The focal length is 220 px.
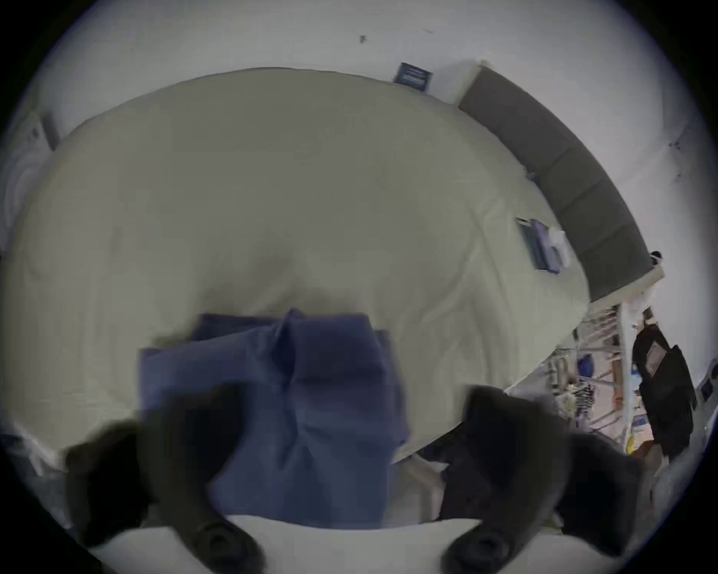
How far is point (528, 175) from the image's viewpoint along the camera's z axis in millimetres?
544

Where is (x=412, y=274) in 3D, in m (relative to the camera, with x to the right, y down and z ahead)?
(0.062, -0.014, 0.243)

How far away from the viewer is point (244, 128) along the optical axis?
254 millimetres

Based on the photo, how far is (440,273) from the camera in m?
0.259

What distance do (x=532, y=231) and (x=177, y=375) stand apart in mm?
680

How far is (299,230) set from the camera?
8.40 inches

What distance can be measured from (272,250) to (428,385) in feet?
0.688

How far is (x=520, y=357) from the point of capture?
0.268m

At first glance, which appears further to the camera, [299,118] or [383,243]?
[299,118]

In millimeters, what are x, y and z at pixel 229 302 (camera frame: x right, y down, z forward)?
(-110, 13, 163)

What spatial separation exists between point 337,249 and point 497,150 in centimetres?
75.7

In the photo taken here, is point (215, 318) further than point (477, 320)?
No

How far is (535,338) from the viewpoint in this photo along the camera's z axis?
296mm

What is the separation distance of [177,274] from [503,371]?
404mm

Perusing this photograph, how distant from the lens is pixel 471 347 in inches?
9.45

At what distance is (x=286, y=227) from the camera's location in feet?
0.687

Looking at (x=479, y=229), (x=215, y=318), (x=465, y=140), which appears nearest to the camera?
(x=215, y=318)

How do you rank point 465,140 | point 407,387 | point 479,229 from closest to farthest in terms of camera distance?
point 407,387 < point 479,229 < point 465,140

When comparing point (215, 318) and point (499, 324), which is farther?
point (499, 324)

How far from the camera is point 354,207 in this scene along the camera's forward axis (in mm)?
250

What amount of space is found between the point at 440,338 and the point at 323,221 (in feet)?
0.606

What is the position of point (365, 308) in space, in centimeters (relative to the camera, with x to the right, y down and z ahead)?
(0.6, 2.1, 20.7)

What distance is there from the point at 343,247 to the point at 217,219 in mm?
138
